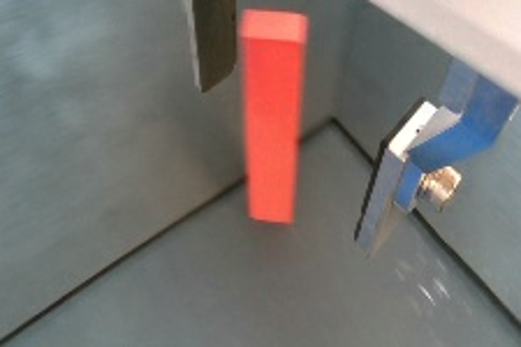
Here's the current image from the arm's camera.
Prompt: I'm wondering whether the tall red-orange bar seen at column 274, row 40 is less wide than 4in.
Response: Yes.

